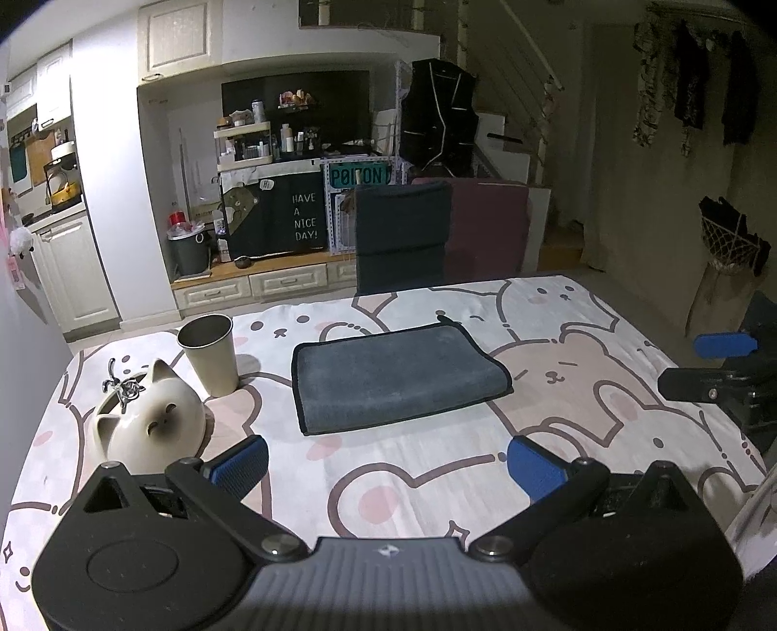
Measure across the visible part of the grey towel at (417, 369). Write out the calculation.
Real size ≈ 30.8 cm
Edges: (293, 394), (490, 355)
Apparent size = sqrt((490 - 293)^2 + (394 - 355)^2) = 201 px
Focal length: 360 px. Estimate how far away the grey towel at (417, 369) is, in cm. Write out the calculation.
Distance from the camera = focal length * real size / apparent size = 360 * 30.8 / 201 = 55.2 cm
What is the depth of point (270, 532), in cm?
6.5
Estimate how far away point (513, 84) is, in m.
1.73
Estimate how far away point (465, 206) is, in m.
1.96
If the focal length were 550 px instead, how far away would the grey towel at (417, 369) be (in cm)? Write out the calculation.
Distance from the camera = focal length * real size / apparent size = 550 * 30.8 / 201 = 84.3 cm
